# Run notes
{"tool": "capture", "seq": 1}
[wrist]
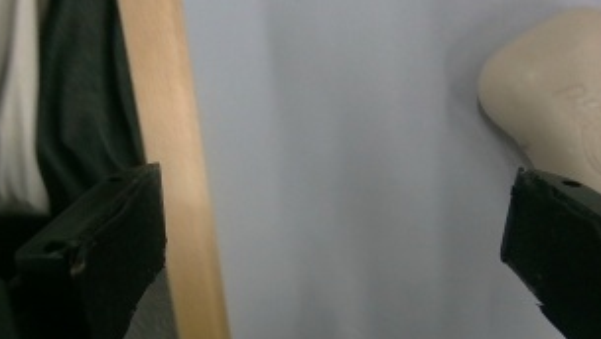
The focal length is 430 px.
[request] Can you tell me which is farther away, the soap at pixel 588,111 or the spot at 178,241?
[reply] The spot at 178,241
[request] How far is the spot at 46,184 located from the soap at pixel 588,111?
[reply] Roughly 28 cm
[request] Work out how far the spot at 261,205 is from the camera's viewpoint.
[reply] Roughly 19 cm
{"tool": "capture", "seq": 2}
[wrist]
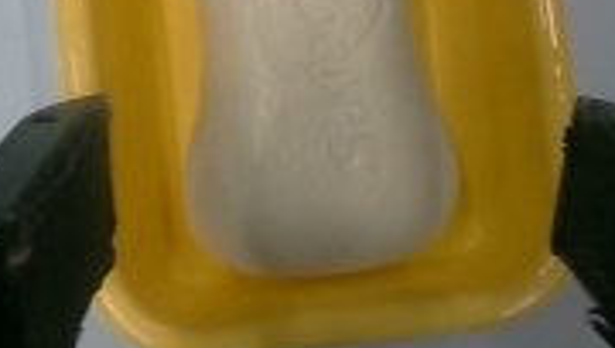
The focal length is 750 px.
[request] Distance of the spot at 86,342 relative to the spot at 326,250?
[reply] Roughly 7 cm
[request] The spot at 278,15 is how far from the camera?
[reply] Roughly 12 cm
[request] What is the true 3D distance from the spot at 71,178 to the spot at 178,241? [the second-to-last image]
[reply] Roughly 10 cm
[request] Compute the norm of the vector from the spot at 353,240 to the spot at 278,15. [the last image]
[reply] Roughly 4 cm
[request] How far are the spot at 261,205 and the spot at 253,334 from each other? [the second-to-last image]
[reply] Roughly 6 cm
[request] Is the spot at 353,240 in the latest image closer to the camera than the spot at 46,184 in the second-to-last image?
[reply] Yes
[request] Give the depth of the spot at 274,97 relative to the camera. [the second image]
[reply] Roughly 13 cm
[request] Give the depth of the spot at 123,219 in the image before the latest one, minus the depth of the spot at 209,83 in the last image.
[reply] -6 cm
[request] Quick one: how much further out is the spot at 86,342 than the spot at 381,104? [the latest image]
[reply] Roughly 4 cm
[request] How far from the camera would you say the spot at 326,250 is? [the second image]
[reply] Roughly 13 cm
